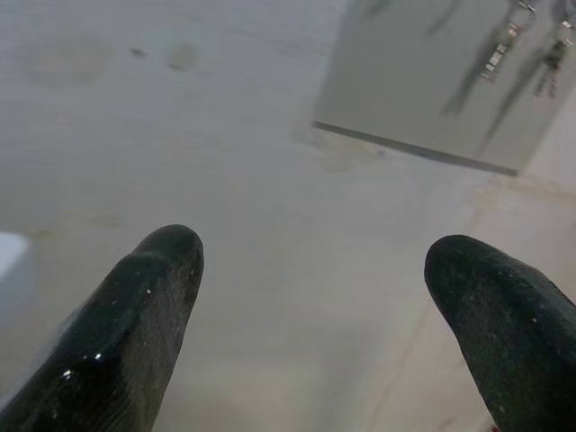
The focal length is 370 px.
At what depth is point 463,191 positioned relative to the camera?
1.634ft

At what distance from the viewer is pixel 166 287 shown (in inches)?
2.90

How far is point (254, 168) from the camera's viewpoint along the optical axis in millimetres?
425

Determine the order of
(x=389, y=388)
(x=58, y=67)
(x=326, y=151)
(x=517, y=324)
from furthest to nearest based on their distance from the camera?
(x=389, y=388) > (x=326, y=151) > (x=58, y=67) > (x=517, y=324)

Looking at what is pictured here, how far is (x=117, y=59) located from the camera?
1.128ft

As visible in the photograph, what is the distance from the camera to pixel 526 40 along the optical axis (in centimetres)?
39.2

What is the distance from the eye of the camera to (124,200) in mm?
417

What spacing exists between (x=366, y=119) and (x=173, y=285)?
37.6 centimetres

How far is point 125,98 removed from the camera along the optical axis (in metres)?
0.36

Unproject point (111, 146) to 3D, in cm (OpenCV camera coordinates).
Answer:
(-19.1, -7.2, 38.4)

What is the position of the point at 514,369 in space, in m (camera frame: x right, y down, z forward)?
(0.041, 0.029, 0.068)

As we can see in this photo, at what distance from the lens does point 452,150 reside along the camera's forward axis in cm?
45.7

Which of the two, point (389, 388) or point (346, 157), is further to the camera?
point (389, 388)

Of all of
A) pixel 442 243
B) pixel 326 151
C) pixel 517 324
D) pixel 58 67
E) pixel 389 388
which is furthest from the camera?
pixel 389 388

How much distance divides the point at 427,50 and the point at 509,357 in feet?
1.27

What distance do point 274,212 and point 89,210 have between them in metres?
0.21

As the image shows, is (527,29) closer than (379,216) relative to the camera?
Yes

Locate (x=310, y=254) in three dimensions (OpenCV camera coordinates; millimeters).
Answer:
(24, 54, 505)

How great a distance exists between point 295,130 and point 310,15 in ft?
0.37

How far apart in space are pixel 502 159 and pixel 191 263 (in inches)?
19.60

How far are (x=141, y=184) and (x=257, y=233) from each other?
0.493 feet

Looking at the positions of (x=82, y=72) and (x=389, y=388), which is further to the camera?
(x=389, y=388)

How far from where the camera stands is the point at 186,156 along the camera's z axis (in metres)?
0.40
